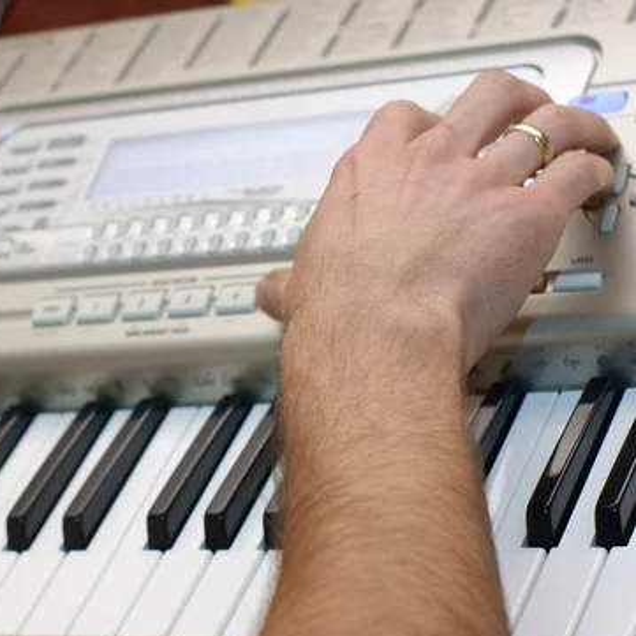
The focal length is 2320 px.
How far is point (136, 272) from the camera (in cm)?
121.6
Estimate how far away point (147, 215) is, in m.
1.242
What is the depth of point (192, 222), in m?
1.214
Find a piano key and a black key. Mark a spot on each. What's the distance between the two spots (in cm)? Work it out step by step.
Piano key: at (182, 559), depth: about 109.1 cm
Black key: at (571, 464), depth: about 104.2 cm
Gap across the image: about 18.0 cm
Depth gap = 109.1 - 104.2 = 4.9 cm
Straight-line distance = sqrt(gap across the image^2 + depth gap^2) = sqrt(18.0^2 + 4.9^2) = 18.7 cm
